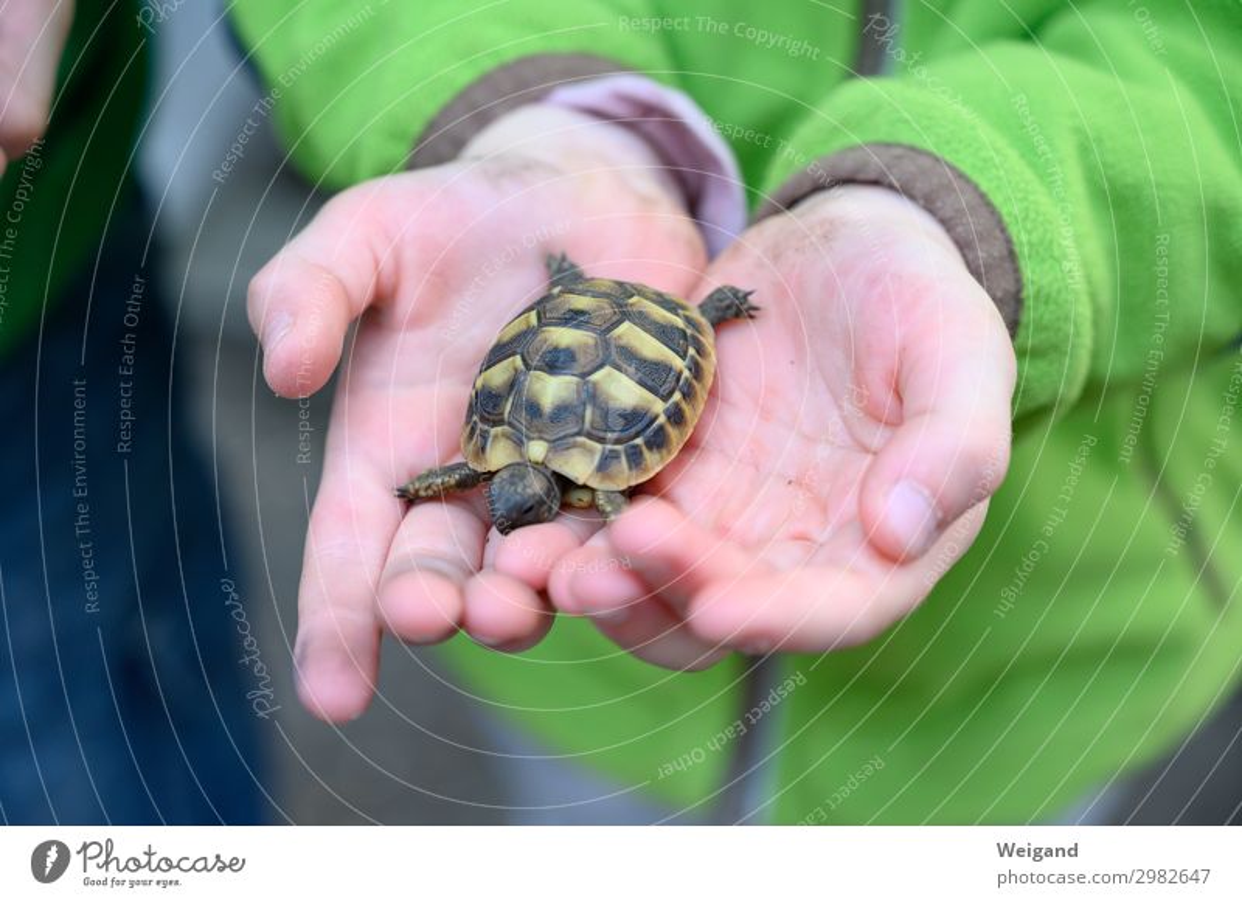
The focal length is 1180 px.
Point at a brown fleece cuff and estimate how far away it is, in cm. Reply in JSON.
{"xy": [932, 197], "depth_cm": 22.6}
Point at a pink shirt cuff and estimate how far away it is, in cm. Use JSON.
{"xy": [671, 145], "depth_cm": 27.1}
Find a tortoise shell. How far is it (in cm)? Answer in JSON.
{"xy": [592, 385], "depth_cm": 23.5}
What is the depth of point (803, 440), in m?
0.219
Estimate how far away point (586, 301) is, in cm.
24.0
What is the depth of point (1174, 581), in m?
0.241
